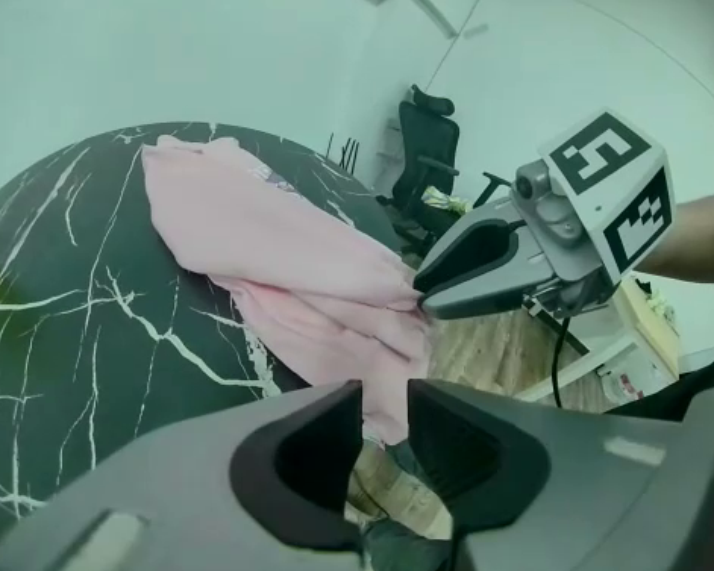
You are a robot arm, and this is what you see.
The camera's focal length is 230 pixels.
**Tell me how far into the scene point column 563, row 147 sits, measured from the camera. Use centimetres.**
10.0 cm.

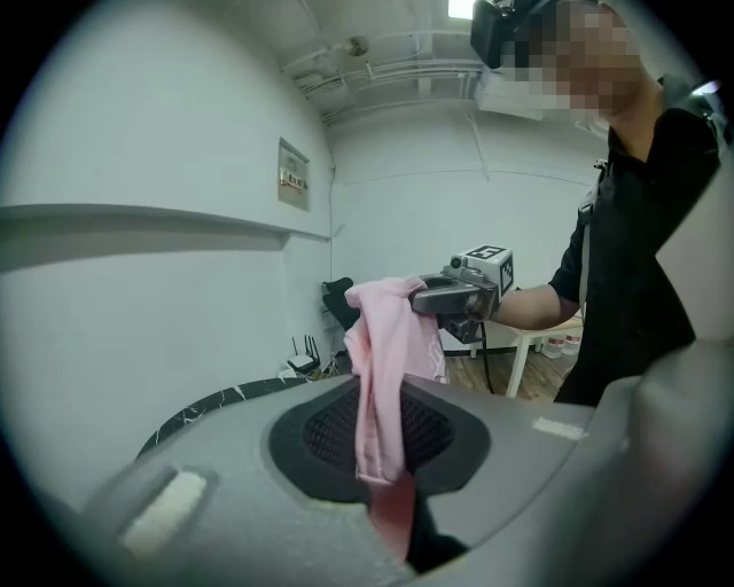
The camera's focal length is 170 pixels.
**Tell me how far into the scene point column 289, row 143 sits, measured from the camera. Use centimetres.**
113.5 cm.

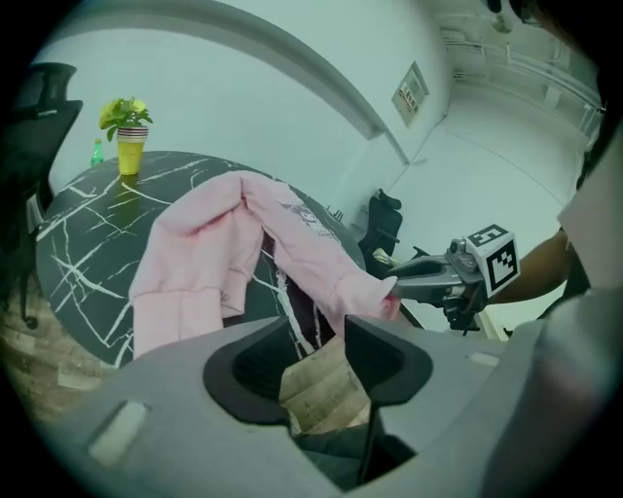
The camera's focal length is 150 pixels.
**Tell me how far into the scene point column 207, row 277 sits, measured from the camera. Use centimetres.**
10.6 cm.

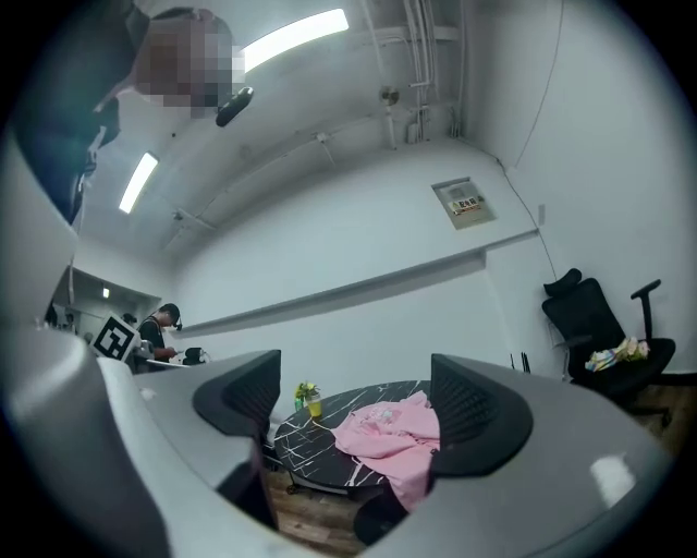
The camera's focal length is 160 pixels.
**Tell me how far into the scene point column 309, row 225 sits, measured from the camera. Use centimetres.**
169.2 cm.

